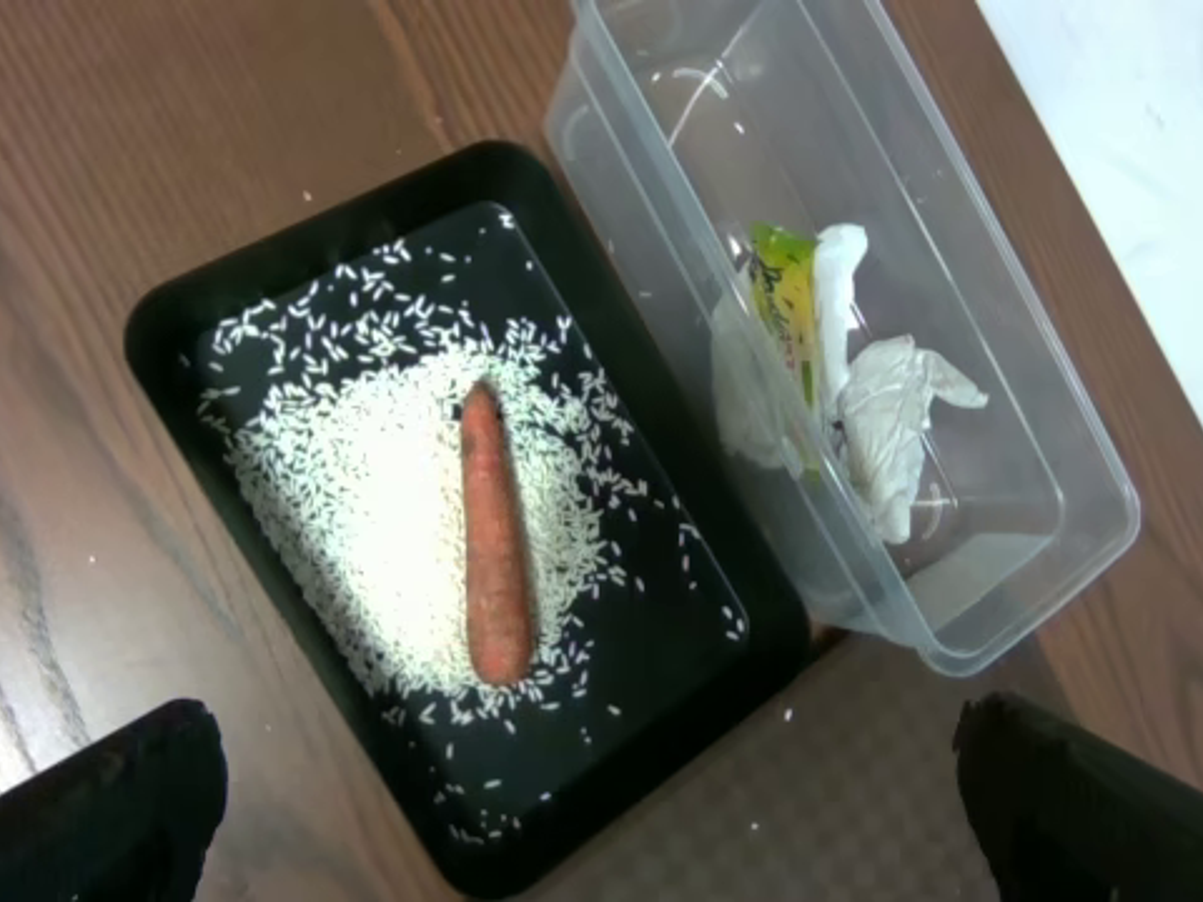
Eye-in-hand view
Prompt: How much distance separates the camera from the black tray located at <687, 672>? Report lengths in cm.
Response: About 38.6 centimeters from the camera.

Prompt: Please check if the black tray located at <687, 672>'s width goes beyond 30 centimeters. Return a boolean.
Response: false

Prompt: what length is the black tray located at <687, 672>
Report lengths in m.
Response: 0.282 meters or so.

